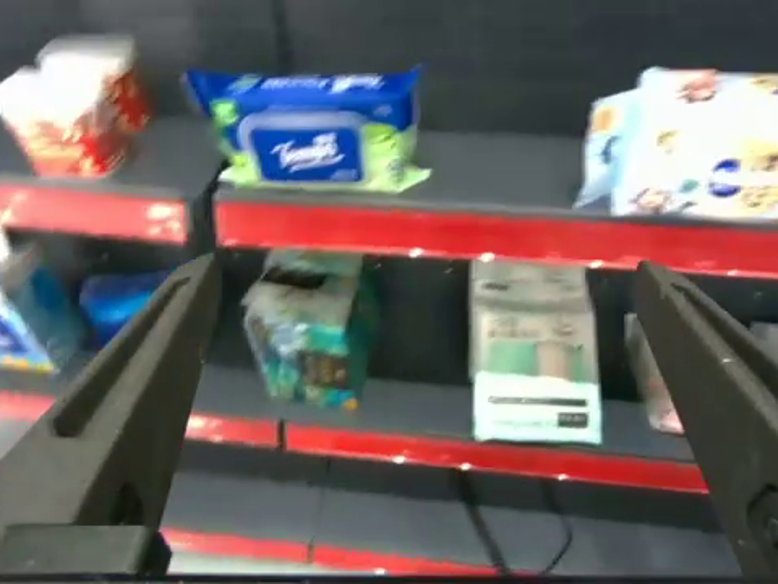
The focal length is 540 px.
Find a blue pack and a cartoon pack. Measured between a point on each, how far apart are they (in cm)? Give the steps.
Blue pack: at (305, 125), depth ≈ 44.1 cm
Cartoon pack: at (756, 145), depth ≈ 41.2 cm
Gap in the image plane ≈ 35.2 cm
Depth gap = 44.1 − 41.2 = 2.9 cm
Total distance = √(gap in the image plane² + depth gap²) = √(35.2² + 2.9²) = 35.3 cm
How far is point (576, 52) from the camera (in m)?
0.643
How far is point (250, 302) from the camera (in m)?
0.657
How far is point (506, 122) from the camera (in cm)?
60.5
